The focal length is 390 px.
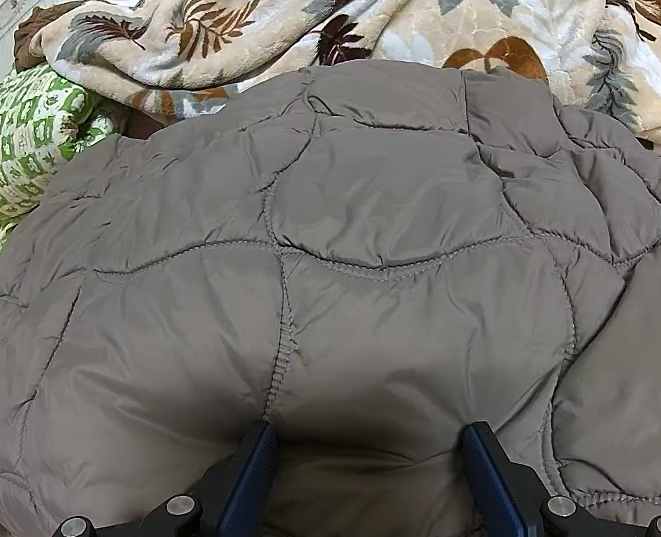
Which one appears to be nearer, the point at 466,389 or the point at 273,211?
the point at 466,389

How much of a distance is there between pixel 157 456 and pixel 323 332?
65 millimetres

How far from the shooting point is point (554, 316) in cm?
10.7

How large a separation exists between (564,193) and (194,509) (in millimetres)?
174

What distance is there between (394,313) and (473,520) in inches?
2.53

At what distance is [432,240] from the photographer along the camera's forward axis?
12.7cm

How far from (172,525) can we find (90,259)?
0.137 m

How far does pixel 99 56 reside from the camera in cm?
35.7

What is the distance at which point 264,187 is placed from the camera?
0.150m

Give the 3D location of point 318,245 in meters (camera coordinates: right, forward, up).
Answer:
(-0.004, 0.129, 0.008)

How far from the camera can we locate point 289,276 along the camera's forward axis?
0.403ft

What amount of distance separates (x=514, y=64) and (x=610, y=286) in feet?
0.939

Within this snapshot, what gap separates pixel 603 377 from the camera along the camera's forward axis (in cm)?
9.3

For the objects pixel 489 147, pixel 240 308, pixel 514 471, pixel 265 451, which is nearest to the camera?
pixel 514 471

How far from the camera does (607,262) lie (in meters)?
0.120

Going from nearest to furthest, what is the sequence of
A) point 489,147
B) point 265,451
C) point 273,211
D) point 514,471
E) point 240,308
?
point 514,471 < point 265,451 < point 240,308 < point 273,211 < point 489,147

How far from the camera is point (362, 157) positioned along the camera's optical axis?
0.158m

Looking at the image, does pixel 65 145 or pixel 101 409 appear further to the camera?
pixel 65 145

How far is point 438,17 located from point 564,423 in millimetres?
383

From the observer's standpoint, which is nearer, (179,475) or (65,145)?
(179,475)

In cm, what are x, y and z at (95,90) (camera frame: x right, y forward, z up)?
(-28.4, 37.1, 22.5)

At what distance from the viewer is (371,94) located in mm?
203

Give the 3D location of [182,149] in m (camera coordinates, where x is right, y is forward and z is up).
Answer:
(-0.086, 0.209, 0.071)
